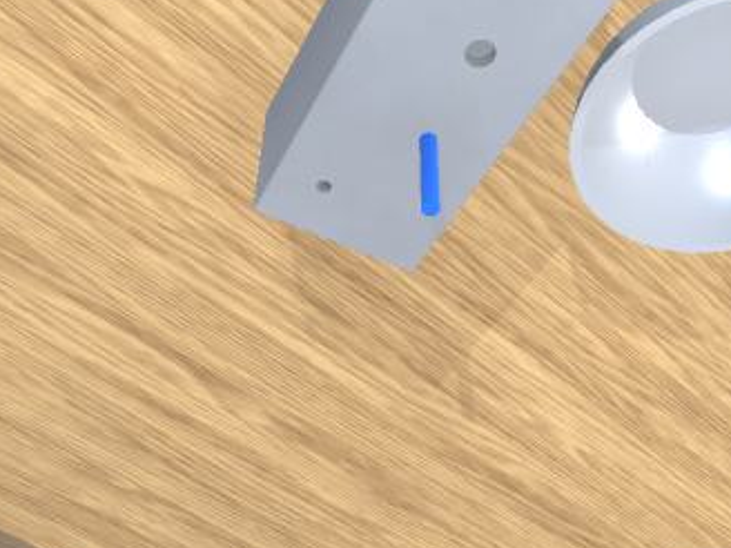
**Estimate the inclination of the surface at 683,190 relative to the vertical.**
31°.

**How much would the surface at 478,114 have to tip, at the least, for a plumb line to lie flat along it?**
90°.

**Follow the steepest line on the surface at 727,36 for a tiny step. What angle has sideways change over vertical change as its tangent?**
90°.

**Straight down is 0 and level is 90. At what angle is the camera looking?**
42°.

